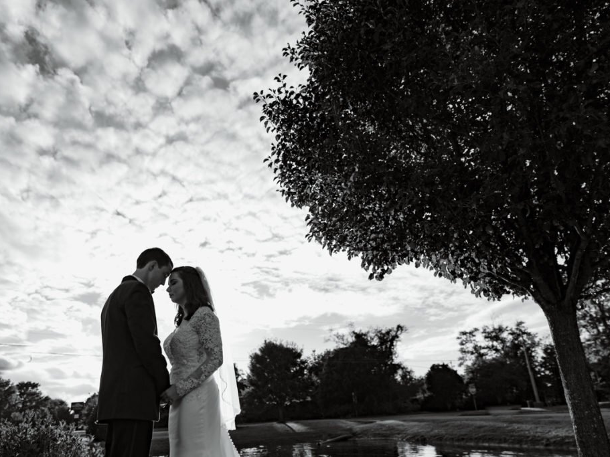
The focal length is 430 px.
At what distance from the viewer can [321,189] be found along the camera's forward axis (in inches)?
404

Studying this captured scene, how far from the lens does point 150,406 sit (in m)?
4.21

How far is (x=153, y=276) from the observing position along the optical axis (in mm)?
4801

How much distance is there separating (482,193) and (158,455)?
25762mm

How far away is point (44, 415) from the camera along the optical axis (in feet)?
48.2

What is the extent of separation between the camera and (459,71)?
274 inches

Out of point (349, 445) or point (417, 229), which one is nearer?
point (417, 229)

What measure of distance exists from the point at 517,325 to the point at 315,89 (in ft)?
264

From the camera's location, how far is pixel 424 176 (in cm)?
832

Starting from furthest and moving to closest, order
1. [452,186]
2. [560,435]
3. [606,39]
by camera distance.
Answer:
1. [560,435]
2. [452,186]
3. [606,39]

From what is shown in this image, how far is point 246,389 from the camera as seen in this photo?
64.4 metres

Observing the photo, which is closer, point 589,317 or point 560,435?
point 560,435

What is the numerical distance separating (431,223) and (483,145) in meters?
1.87

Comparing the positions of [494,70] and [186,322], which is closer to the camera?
[186,322]

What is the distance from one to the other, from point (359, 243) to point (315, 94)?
3702mm

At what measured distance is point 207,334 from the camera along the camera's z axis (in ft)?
16.8

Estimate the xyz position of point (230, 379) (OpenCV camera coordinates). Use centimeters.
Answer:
(-106, 215, 606)

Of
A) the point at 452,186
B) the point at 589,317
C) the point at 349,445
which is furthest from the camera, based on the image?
the point at 589,317

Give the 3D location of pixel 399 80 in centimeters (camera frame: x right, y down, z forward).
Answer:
(199, -312, 897)

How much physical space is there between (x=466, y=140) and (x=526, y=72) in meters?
2.08

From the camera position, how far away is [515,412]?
41264 mm

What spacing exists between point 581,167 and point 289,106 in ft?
21.2

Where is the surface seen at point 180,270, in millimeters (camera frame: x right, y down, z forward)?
(-1605, 543, 5500)
